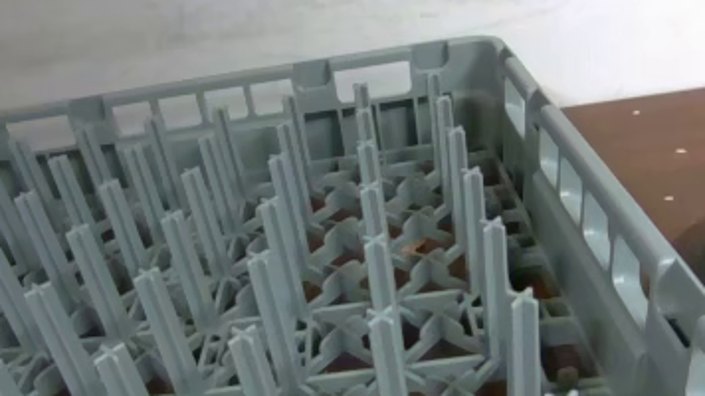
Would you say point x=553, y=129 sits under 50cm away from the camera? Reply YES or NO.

YES

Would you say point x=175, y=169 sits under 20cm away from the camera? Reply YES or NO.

NO

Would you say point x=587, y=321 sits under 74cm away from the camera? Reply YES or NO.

YES

